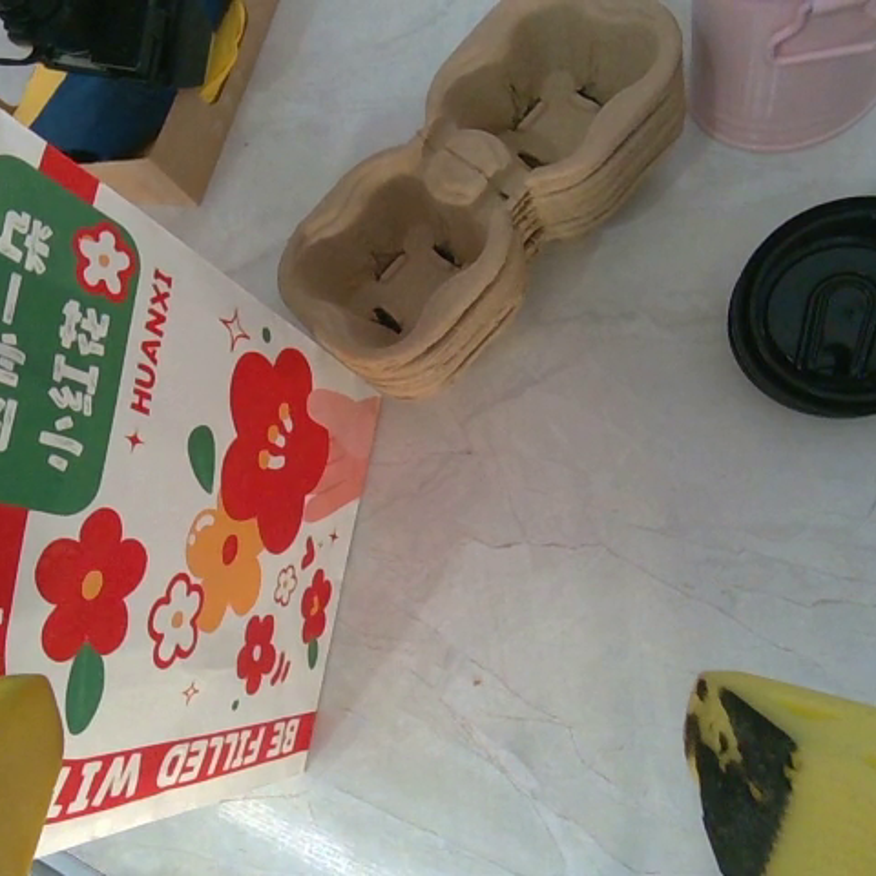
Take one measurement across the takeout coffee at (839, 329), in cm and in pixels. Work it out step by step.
Real size: about 9.0 cm
Edges: (839, 199), (839, 417)
Size in pixels = 417 - 199 = 218 px
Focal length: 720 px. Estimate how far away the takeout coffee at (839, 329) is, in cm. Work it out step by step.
Depth = focal length * real size / size in pixels = 720 * 9.0 / 218 = 29.7 cm
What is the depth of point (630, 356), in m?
0.366
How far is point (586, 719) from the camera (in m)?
0.328
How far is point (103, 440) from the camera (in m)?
0.223
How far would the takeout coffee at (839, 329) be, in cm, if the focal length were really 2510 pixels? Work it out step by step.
Depth = focal length * real size / size in pixels = 2510 * 9.0 / 218 = 103.6 cm
